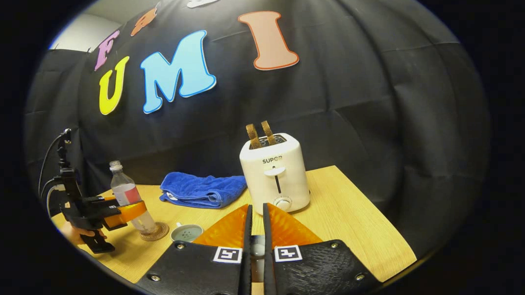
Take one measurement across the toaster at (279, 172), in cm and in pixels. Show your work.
True span ≈ 11.4 cm
Edge pixels: (245, 180), (304, 168)
Span in the image = √((304 - 245)² + (180 - 168)²) = 60 px
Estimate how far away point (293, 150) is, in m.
0.268
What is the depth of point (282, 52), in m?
0.460
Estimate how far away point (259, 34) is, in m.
0.450
